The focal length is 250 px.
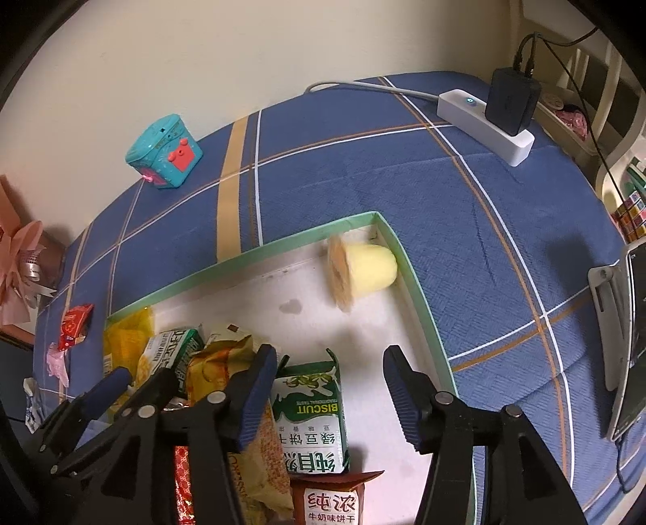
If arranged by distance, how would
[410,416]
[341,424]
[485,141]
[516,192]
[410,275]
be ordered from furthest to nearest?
1. [485,141]
2. [516,192]
3. [410,275]
4. [341,424]
5. [410,416]

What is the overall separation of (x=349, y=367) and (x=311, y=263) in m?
0.08

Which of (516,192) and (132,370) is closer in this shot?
(132,370)

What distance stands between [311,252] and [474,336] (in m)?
0.13

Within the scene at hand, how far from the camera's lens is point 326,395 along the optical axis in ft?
0.41

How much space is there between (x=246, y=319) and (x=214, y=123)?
1.090 feet

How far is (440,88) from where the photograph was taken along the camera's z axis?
24.9cm

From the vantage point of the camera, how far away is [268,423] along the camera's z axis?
108 mm

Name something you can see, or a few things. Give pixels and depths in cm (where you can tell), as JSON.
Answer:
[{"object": "black charger", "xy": [511, 101]}, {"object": "white power strip", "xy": [485, 121], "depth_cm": 17.5}, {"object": "box", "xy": [408, 267], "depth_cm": 13.9}, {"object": "stand", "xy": [622, 343]}, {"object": "green biscuit pack", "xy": [309, 412], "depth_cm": 12.1}, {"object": "yellow cup snack", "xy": [361, 269], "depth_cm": 14.0}]

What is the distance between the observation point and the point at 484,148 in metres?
0.20

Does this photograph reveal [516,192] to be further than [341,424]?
Yes

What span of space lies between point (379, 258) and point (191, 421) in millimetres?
126

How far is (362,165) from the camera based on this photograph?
0.689 feet

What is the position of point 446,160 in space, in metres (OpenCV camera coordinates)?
(0.114, -0.118, 0.196)

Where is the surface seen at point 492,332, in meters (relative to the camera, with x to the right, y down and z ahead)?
(0.111, 0.032, 0.139)

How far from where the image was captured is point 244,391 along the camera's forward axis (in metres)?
0.08

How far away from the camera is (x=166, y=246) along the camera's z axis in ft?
0.77

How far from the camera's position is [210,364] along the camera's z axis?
10.8cm
